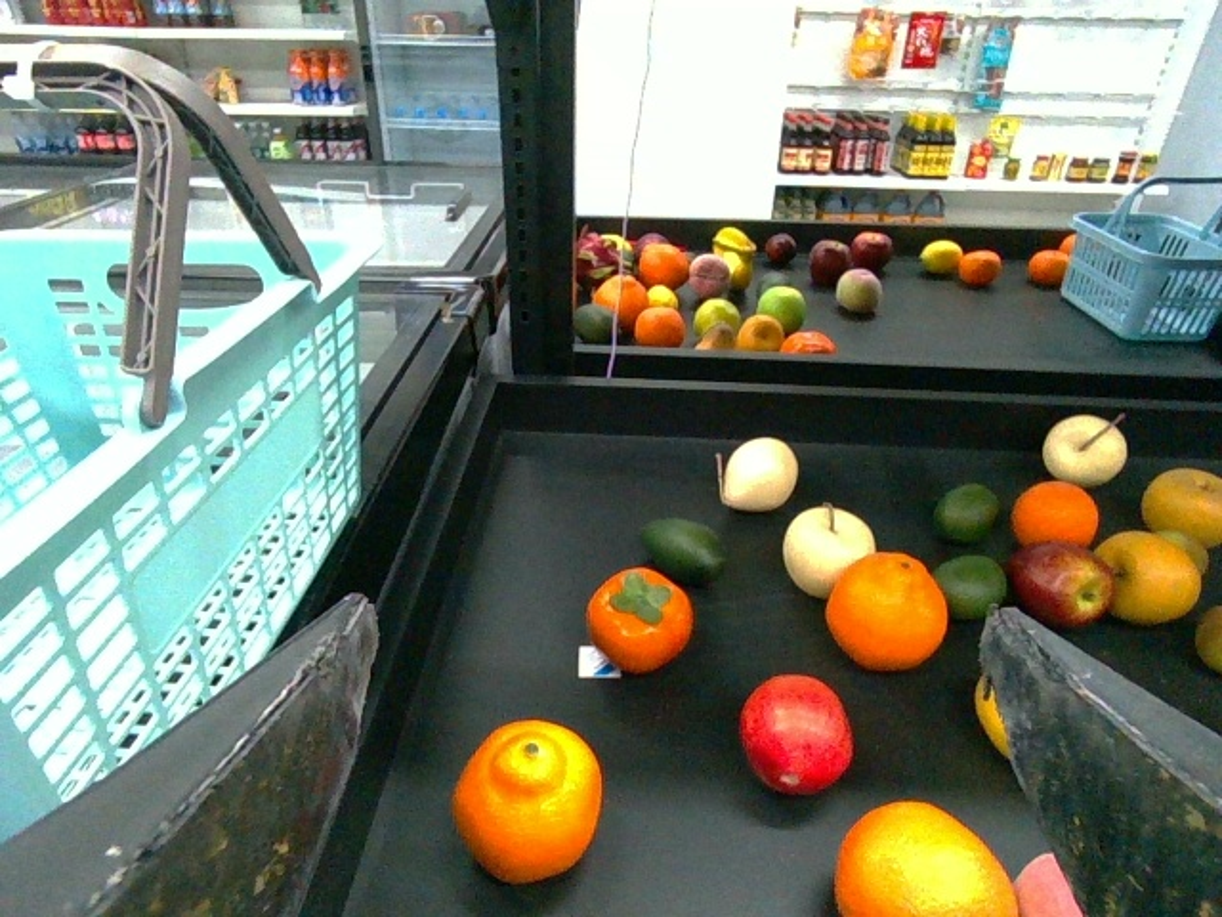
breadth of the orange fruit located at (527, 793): 90 mm.
